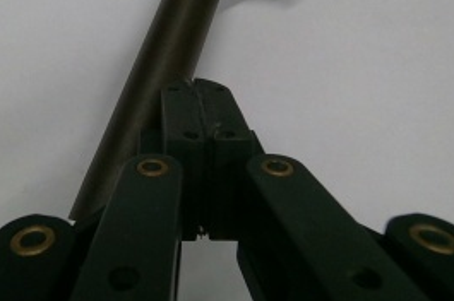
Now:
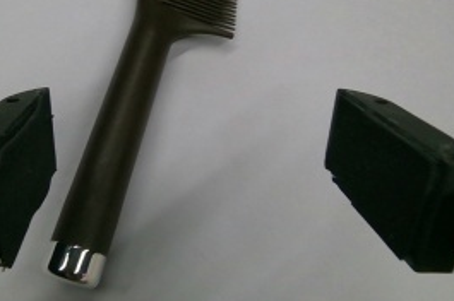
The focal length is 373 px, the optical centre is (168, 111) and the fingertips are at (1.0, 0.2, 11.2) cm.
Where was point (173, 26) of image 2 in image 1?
out of view
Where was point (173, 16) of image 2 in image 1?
out of view
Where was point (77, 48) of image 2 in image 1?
out of view
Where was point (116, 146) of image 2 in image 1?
[150, 108]
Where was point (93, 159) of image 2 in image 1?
[123, 124]
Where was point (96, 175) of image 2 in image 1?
[127, 143]
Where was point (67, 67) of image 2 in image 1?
[96, 16]
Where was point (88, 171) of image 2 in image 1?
[116, 138]
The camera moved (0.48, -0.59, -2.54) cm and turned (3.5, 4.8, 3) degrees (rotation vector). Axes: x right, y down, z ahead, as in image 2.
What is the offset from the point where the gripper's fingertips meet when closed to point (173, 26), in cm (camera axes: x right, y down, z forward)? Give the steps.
Match in image 1: out of view, so can't triangulate
Depth ≈ 16.3 cm
Right of the camera = (x − centre x) × depth / focal length = (173 − 168) × 16.3 / 373 = 0.2 cm
Down from the camera = (y − centre y) × depth / focal length = (26 − 111) × 16.3 / 373 = -3.7 cm
From the fingertips = (right, down, depth) − fingertips = (0.2, -3.7, 16.3) − (1.0, 0.2, 11.2) = (-0.8, -3.9, 5.1) cm
If I closed now, would that point be between the fingertips? no
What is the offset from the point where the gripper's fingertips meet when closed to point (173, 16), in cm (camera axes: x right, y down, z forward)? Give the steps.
Match in image 1: out of view, so can't triangulate
Depth ≈ 16.5 cm
Right of the camera = (x − centre x) × depth / focal length = (173 − 168) × 16.5 / 373 = 0.2 cm
Down from the camera = (y − centre y) × depth / focal length = (16 − 111) × 16.5 / 373 = -4.2 cm
From the fingertips = (right, down, depth) − fingertips = (0.2, -4.2, 16.5) − (1.0, 0.2, 11.2) = (-0.8, -4.4, 5.3) cm
If I closed now, would that point be between the fingertips? no
